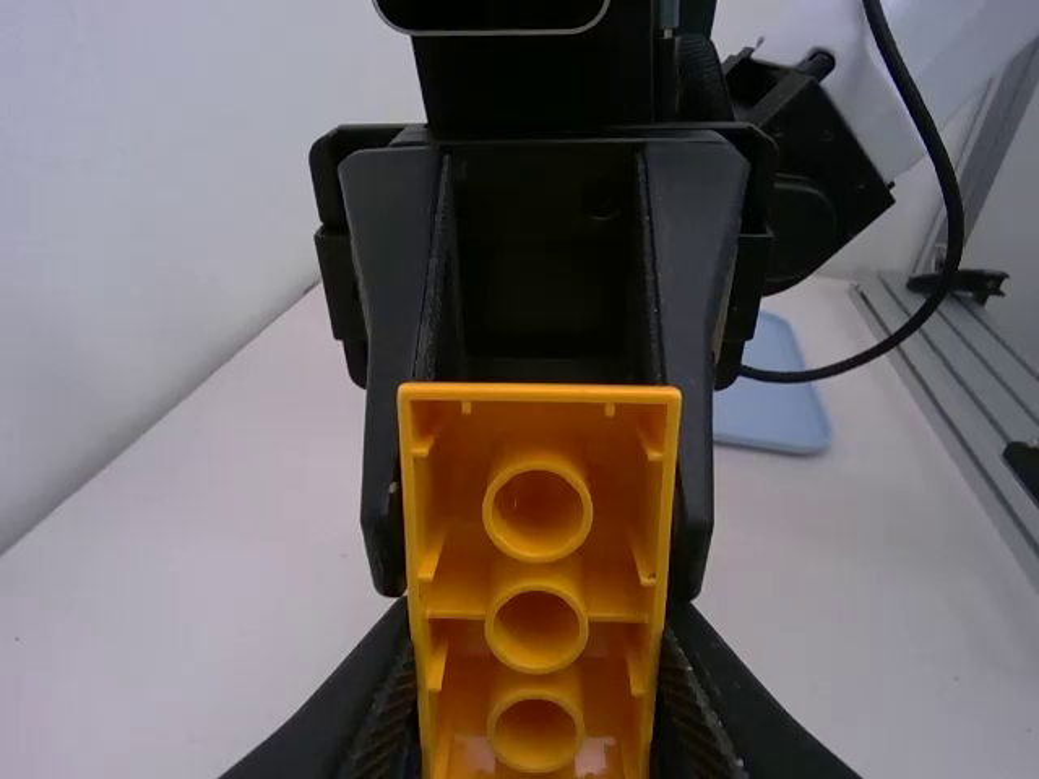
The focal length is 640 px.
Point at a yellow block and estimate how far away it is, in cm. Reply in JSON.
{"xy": [539, 486], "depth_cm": 8.4}
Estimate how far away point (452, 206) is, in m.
0.120
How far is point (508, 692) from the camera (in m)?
0.083
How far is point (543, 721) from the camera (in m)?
0.088
